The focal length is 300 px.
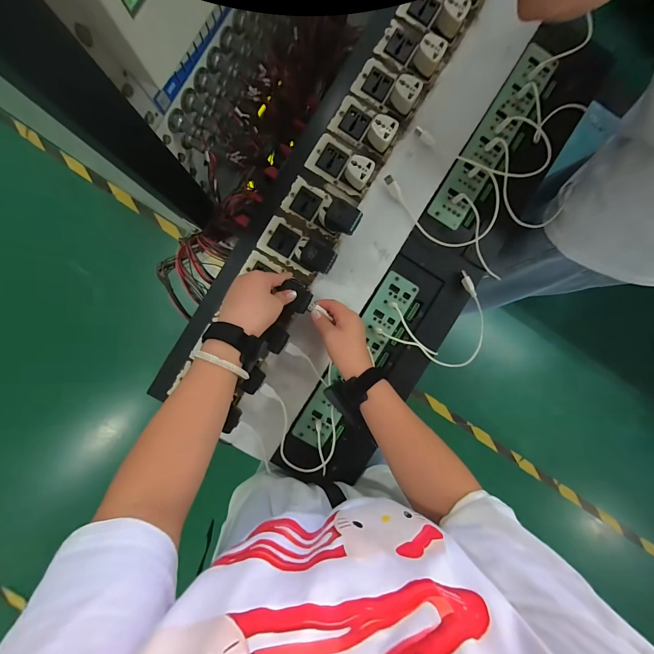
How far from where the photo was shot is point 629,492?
56.26 inches

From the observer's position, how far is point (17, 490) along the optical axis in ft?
4.779

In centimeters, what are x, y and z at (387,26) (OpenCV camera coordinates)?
(9.7, -47.9, 48.1)

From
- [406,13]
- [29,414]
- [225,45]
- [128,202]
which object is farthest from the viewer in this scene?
[29,414]

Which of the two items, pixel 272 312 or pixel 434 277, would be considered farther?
pixel 434 277

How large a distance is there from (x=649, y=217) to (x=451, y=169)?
10.93 inches

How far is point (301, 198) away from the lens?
48.7 centimetres

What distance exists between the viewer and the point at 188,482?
1.005 feet

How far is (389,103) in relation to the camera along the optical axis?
1.596 feet

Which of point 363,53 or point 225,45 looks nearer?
point 225,45

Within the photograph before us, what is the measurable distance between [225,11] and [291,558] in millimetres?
638

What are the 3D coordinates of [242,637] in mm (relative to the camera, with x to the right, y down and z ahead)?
(-50, 182, 177)

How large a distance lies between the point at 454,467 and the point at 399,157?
0.451 m

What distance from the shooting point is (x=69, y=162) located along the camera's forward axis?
1.175 meters

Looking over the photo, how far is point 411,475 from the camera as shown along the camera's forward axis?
1.199 ft

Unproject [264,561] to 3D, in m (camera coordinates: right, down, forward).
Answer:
(-0.049, 0.182, 0.235)

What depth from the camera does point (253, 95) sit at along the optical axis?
0.466m

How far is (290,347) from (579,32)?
64.6cm

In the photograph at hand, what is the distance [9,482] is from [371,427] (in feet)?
6.707

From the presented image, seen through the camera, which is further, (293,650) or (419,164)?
(419,164)

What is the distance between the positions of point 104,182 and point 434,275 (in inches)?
55.34

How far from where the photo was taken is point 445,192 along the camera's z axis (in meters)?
0.504

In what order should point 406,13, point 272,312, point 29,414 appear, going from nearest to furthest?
1. point 272,312
2. point 406,13
3. point 29,414
